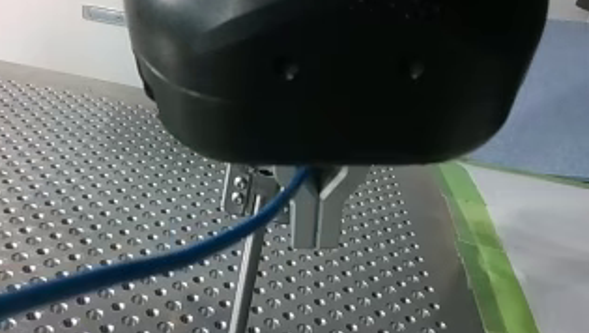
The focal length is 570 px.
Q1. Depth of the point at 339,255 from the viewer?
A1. ~425 mm

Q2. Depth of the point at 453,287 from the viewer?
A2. ~415 mm

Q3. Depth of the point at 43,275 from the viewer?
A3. ~331 mm

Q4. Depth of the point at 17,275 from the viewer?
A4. ~327 mm

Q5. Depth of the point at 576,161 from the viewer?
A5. ~747 mm

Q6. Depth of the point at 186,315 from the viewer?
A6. ~326 mm

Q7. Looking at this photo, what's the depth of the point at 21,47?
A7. ~1127 mm

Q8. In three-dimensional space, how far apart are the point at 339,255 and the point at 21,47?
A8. ~955 mm

